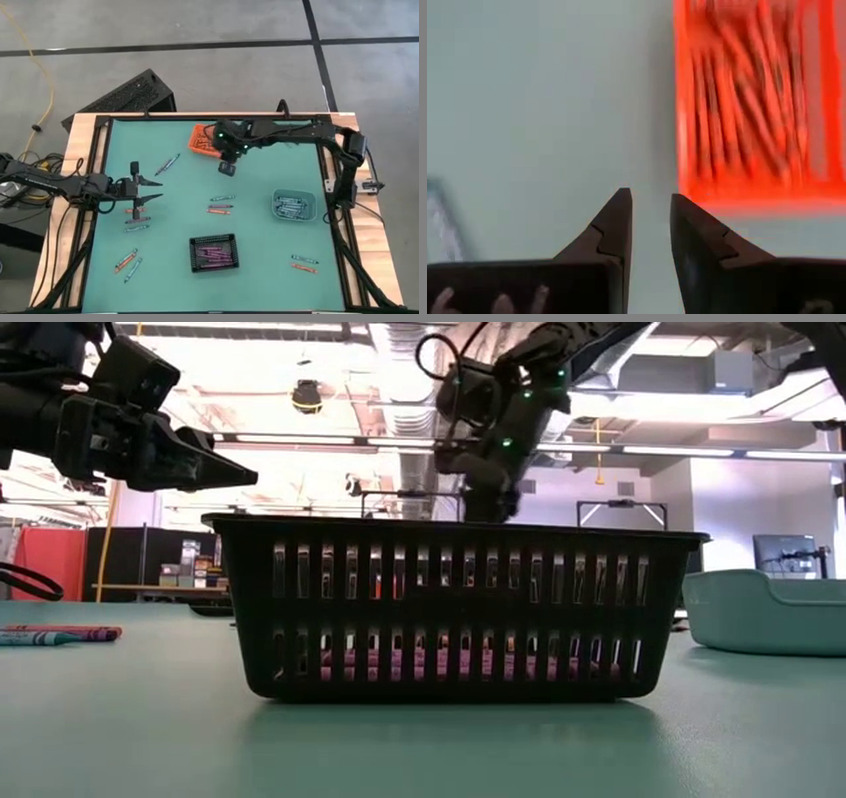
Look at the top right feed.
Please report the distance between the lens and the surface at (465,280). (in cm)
It's about 3.5 centimeters away.
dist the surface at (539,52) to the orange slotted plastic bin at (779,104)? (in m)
Around 0.179 meters.
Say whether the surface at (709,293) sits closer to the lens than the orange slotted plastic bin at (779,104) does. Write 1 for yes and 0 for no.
1
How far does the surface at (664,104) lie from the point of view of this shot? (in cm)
About 21.0 centimeters from the camera.
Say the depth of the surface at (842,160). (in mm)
About 187 millimeters from the camera.
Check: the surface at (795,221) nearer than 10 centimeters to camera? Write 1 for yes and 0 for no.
0
